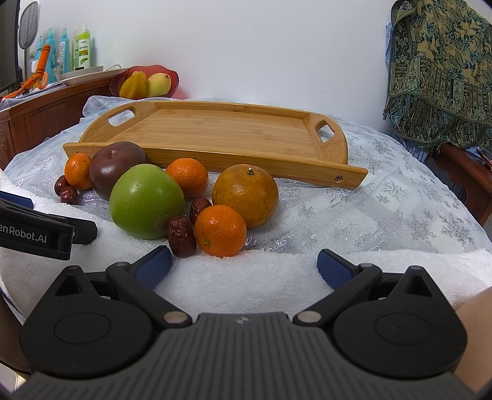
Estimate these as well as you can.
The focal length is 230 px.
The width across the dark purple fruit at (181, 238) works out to 18 mm.
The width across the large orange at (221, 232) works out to 35 mm.
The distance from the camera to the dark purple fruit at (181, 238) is 144 mm.
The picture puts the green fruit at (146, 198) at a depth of 144 mm.
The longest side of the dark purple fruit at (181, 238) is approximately 28 mm.
